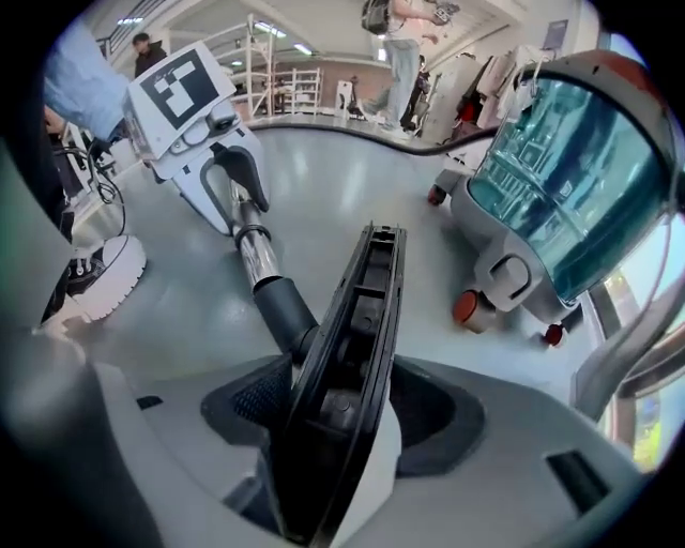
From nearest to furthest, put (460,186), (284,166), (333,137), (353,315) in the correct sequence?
(353,315), (460,186), (284,166), (333,137)

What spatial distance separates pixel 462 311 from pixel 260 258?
227 mm

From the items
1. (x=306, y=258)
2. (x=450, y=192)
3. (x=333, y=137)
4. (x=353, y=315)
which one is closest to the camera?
(x=353, y=315)

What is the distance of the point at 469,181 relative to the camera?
0.734ft

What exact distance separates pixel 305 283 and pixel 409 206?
29.1 centimetres

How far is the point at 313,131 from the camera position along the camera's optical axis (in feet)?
2.477

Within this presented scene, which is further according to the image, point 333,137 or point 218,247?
point 333,137

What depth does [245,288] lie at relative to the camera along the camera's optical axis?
16.6 centimetres

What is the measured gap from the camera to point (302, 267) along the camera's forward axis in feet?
0.630

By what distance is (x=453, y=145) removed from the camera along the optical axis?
424mm

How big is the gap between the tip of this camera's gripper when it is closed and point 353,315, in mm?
31

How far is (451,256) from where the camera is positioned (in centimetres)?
24.6

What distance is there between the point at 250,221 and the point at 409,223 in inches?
10.31

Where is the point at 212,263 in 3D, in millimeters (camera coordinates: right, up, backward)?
(-167, 17, -178)

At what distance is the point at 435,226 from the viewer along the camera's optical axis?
11.50 inches

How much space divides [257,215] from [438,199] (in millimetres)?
391

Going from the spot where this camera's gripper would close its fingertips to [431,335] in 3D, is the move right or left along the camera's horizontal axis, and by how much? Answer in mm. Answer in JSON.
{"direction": "right", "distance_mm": 111}

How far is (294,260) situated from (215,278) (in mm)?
101

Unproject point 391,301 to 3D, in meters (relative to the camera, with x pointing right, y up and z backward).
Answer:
(0.037, -0.018, -0.113)

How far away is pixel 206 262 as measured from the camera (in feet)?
0.582

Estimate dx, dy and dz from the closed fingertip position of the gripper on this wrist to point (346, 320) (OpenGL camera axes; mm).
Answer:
(11, 22, -5)

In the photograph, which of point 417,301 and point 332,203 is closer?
point 417,301

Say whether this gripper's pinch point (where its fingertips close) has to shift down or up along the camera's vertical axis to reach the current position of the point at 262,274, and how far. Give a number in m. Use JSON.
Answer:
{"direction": "up", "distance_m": 0.055}

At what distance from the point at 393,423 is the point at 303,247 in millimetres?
229

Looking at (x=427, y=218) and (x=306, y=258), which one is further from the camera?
(x=427, y=218)

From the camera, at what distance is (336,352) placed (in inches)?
4.08

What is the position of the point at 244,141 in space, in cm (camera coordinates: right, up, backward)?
(-11.2, 15.8, -13.8)
